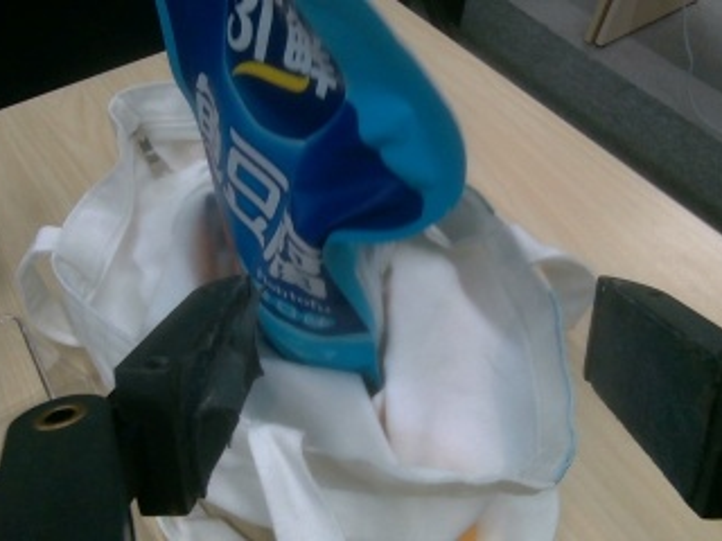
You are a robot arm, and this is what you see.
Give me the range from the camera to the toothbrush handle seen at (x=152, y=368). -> no toothbrush handle in this image
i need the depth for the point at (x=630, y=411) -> around 8.4 centimetres
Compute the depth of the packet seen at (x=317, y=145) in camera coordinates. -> around 15.3 centimetres
